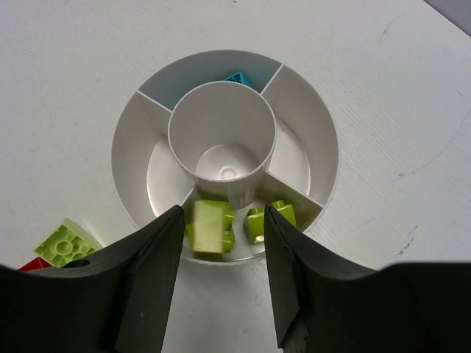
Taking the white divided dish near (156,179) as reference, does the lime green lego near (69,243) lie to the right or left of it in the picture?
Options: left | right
left
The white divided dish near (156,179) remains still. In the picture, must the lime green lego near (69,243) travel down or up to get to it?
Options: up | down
up
